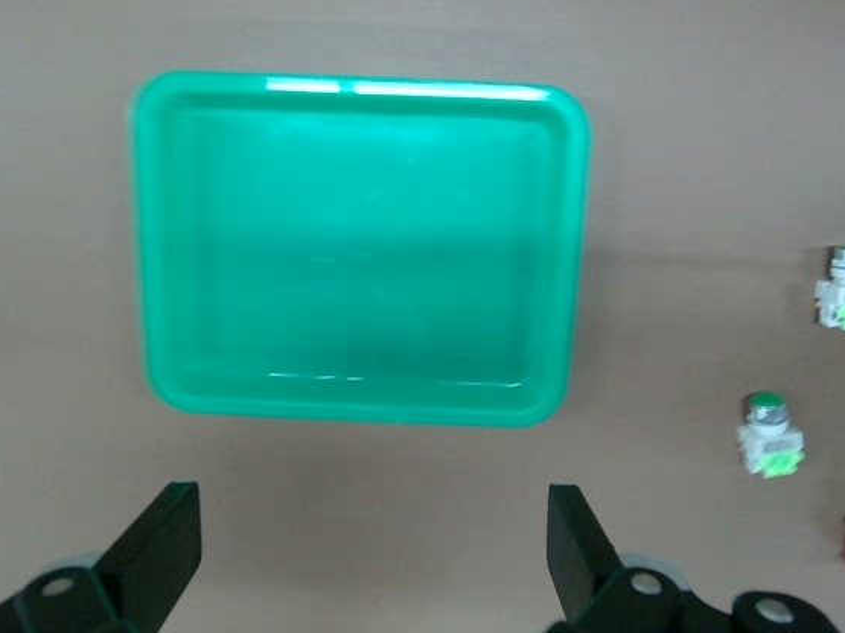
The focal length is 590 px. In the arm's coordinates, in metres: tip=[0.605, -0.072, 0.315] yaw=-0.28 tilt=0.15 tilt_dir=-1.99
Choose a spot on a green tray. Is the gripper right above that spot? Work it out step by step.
Green tray: at (364, 85)
Where the gripper would land: (407, 260)
Gap right in the picture ≈ -0.029 m
Gap up in the picture ≈ 0.133 m
Picture right, in the arm's axes = (cos(yaw), sin(yaw)) = (cos(-0.28), sin(-0.28)) = (0.961, -0.276)
Picture up, in the arm's axes = (-sin(yaw), cos(yaw)) = (0.276, 0.961)
Move = gap right × picture right + gap up × picture up = -0.029 × (0.961, -0.276) + 0.133 × (0.276, 0.961) = (0.009, 0.136) m
Target = tip + move = (0.605, -0.072) + (0.009, 0.136) = (0.614, 0.064) m
Length of the move = √(0.009² + 0.136²) = 0.136 m
Lined up (within 0.02 m)? 0.136 ≥ 0.02, so no
